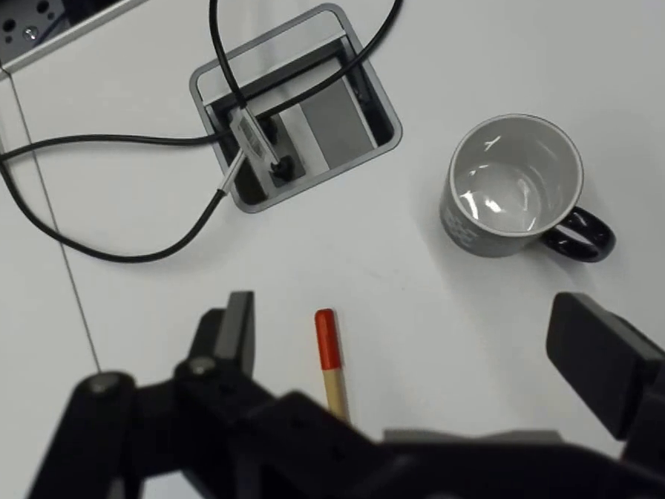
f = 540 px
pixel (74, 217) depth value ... 0.517 metres
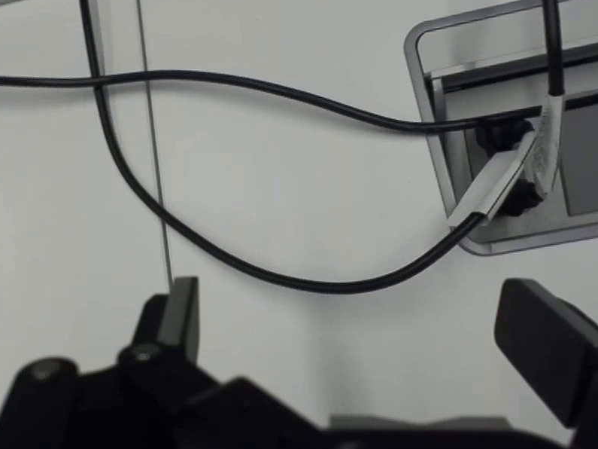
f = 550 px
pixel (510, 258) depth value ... 0.340 metres
